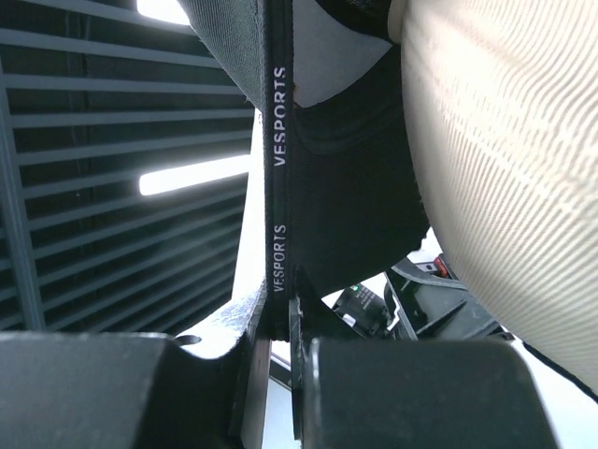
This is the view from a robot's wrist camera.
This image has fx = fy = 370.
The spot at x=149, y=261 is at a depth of two hundred twenty-eight centimetres.
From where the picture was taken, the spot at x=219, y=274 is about two hundred ninety-eight centimetres away.
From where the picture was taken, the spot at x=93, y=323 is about two hundred eleven centimetres away.
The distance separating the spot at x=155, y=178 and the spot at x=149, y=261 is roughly fifty-five centimetres.
